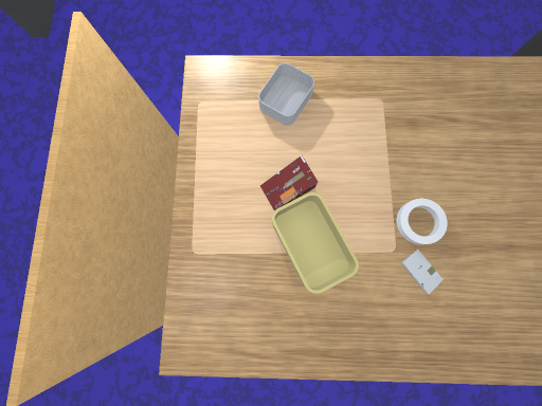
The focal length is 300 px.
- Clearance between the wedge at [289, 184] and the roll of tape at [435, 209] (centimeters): 21.9 centimeters
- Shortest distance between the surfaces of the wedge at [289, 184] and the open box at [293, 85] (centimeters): 11.4 centimeters
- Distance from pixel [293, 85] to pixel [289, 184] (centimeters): 29.7 centimeters
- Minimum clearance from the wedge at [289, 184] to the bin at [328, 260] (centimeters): 1.0 centimeters
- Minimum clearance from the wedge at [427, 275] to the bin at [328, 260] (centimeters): 12.1 centimeters
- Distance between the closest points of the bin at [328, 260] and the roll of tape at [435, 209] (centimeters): 14.5 centimeters
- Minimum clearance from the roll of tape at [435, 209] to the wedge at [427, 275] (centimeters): 1.1 centimeters
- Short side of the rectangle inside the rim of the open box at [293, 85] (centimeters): 10.4 centimeters
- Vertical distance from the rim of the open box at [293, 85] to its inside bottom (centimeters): 4.9 centimeters
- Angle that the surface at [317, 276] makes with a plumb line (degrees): 90°
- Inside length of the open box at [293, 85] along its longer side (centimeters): 12.8 centimeters
